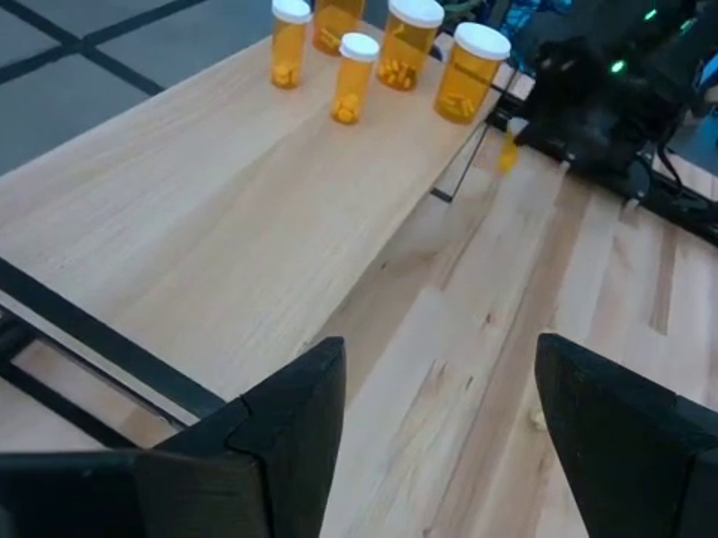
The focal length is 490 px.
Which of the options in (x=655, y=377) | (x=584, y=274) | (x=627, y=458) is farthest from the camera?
(x=584, y=274)

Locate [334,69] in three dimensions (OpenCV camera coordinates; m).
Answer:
(-0.021, -0.173, 0.423)

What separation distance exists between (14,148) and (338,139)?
1642 mm

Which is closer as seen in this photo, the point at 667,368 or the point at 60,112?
the point at 667,368

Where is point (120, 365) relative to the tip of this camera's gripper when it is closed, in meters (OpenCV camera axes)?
(-0.113, 0.018, 0.091)

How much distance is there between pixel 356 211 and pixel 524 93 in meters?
0.583

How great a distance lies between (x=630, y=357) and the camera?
488 millimetres

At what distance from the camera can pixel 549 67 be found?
1.507ft

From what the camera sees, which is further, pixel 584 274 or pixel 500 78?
pixel 500 78

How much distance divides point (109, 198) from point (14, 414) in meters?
0.177

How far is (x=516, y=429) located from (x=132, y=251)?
0.333 metres

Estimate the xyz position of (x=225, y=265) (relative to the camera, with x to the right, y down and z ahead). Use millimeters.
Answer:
(-74, -2, 277)

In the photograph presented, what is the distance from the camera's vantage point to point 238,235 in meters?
0.292

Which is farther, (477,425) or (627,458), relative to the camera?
(477,425)

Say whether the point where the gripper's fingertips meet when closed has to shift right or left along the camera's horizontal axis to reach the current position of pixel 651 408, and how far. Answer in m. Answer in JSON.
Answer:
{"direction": "right", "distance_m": 0.023}

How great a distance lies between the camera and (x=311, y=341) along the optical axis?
26.1cm

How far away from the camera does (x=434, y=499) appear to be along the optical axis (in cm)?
36.4

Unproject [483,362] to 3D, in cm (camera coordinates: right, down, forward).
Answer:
(11.8, 8.8, 44.9)

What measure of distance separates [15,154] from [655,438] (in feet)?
6.274

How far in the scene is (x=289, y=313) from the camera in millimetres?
267

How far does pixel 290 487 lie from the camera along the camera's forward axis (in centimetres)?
7.0

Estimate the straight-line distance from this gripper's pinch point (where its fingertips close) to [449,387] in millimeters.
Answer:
334

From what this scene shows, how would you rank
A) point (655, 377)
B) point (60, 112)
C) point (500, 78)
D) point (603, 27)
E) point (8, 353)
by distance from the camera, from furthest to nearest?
point (60, 112) → point (500, 78) → point (655, 377) → point (603, 27) → point (8, 353)

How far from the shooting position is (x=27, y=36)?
193.9 centimetres

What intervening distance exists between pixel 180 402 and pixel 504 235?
450mm

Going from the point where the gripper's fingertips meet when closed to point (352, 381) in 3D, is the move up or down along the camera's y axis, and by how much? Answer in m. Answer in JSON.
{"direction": "down", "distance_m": 0.075}

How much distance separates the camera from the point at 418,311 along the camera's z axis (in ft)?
1.540
